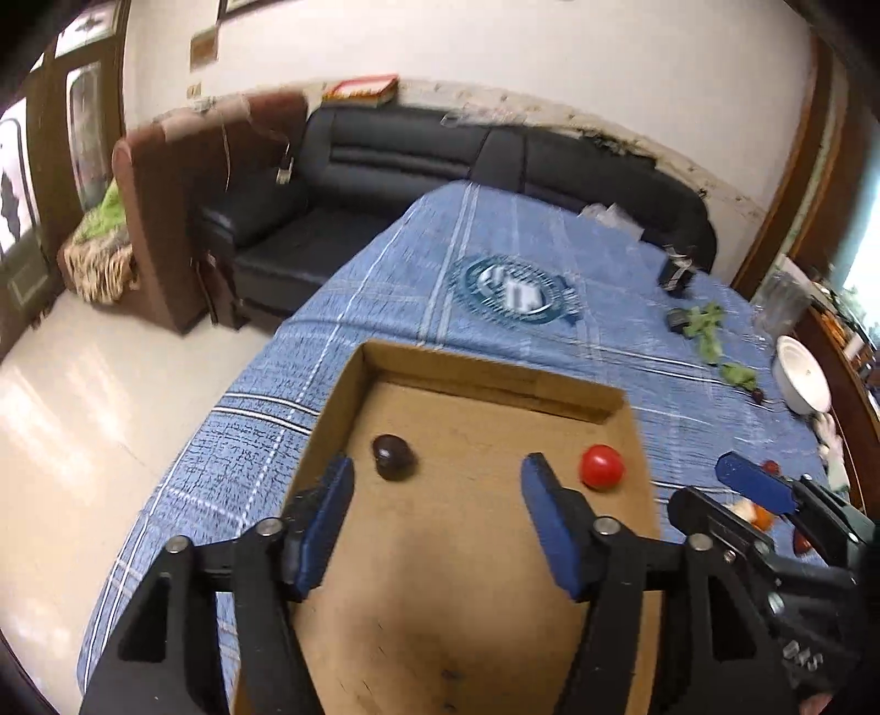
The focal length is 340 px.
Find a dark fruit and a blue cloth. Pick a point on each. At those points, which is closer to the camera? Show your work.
Dark fruit: pixel (395, 460), depth ≈ 18.9 cm
Blue cloth: pixel (566, 296), depth ≈ 37.0 cm
Depths: 18.9 < 37.0
Answer: dark fruit
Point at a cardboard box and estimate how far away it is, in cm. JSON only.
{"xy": [438, 609], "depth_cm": 14.7}
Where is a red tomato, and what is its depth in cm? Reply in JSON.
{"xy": [600, 462], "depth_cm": 19.9}
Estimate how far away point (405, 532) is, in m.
0.175
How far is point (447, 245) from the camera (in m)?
0.401
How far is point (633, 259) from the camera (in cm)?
48.9
